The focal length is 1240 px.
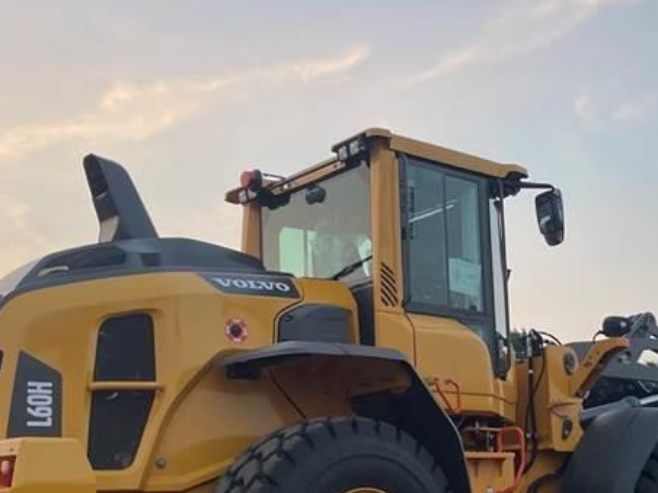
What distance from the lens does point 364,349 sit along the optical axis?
593 cm

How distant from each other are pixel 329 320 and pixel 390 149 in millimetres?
1120

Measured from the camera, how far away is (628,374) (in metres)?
8.27

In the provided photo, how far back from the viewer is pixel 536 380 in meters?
7.44

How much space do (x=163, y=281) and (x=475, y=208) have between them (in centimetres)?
232

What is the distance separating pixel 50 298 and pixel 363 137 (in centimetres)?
203

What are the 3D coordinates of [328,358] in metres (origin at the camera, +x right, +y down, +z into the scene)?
(0.00, 0.56, 6.20)

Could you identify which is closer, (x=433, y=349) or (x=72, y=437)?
(x=72, y=437)

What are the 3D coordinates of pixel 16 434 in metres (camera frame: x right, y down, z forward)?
(-1.34, 0.82, 5.52)

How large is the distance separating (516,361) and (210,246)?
6.95 feet

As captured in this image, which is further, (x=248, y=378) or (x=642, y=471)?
(x=642, y=471)

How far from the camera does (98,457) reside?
5.67 m

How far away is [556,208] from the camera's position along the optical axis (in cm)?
769

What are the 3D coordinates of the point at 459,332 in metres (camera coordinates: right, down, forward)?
(0.74, 0.49, 6.99)

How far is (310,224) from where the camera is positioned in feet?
24.7

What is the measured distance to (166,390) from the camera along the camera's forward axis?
5.80 metres

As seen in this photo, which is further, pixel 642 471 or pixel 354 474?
pixel 642 471

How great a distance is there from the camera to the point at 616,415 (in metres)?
7.47

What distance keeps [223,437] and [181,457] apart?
0.85 ft

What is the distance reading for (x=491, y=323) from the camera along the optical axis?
24.2ft

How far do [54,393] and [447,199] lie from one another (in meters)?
2.72
